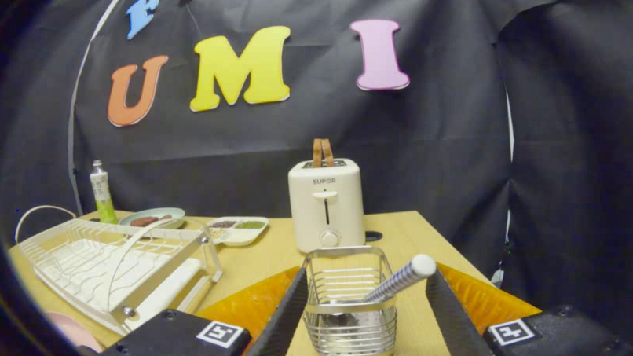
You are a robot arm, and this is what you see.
Operator: point (417,93) further from lens than the basket at pixel (349,310)
Reply YES or NO.
Robot: YES
Operator: The spoon at pixel (400,279) and point (476,18): which one is nearer to the camera?
Robot: spoon at pixel (400,279)
Operator: distance camera point (178,192)
Use mm. Just the number.
Robot: 760
